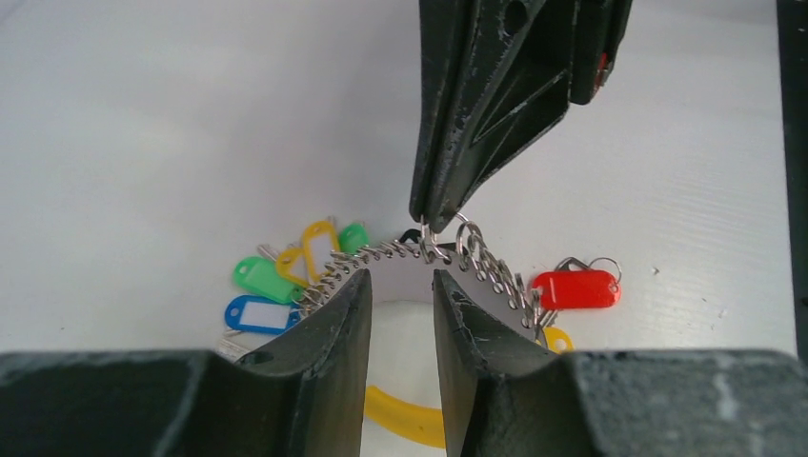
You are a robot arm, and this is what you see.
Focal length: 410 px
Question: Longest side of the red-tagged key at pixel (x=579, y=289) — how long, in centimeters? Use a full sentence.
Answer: The length of the red-tagged key at pixel (x=579, y=289) is about 4.4 cm.

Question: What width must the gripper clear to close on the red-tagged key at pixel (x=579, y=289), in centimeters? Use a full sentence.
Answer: Measured across, the red-tagged key at pixel (x=579, y=289) comes to 2.2 cm.

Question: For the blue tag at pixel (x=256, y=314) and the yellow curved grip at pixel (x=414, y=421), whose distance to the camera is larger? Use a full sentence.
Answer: Between the yellow curved grip at pixel (x=414, y=421) and the blue tag at pixel (x=256, y=314), the one that lies farther from the camera is the blue tag.

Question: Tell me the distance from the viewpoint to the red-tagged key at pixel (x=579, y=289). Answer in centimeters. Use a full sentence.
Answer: The red-tagged key at pixel (x=579, y=289) lies at roughly 23.1 cm from the camera.

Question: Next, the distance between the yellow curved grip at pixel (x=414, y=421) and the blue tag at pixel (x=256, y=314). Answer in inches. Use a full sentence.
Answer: The segment joining the yellow curved grip at pixel (x=414, y=421) and the blue tag at pixel (x=256, y=314) has a length of 4.6 in.

